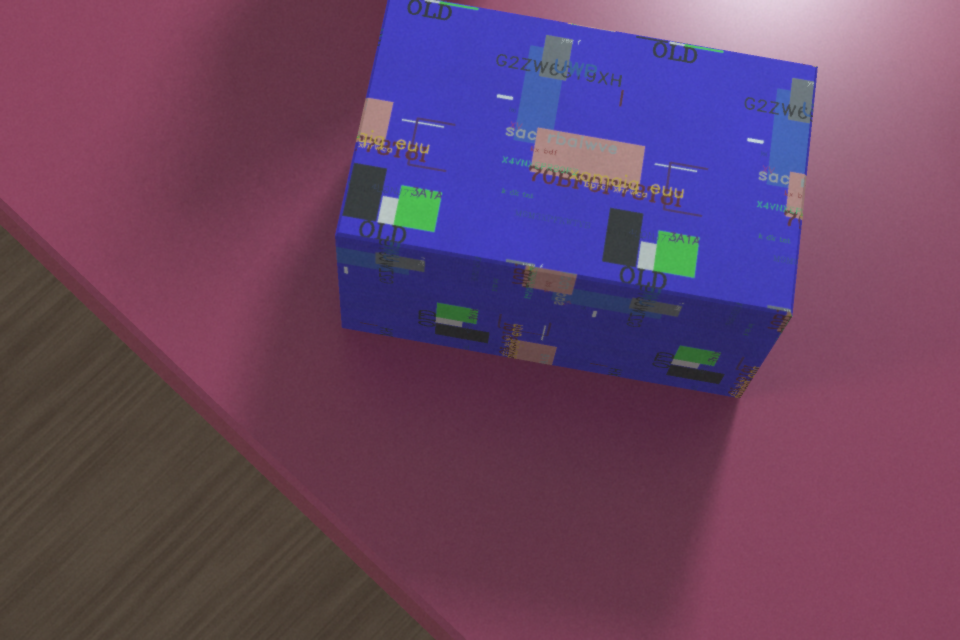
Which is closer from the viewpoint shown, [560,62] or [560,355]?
[560,62]

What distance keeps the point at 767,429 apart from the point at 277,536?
922 mm

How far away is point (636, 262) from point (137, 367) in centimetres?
103.7

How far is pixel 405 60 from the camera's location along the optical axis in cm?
43.8

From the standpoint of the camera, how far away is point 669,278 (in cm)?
41.8

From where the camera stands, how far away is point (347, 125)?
1.660ft

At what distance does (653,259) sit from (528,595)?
0.105m

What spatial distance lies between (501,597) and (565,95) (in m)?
0.142

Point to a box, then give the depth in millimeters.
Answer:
(575, 196), 425 millimeters

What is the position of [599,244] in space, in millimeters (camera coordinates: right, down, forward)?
(31, -20, 420)

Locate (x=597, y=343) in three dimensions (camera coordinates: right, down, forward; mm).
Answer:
(34, 7, 457)

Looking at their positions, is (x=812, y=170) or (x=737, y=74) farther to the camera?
(x=812, y=170)

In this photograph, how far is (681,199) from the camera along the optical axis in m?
0.426

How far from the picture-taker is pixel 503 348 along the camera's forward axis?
473mm

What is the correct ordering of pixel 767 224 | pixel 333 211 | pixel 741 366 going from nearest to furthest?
pixel 767 224 < pixel 741 366 < pixel 333 211

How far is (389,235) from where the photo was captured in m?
0.418

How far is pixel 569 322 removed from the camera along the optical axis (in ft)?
1.463

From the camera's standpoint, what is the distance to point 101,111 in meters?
0.503
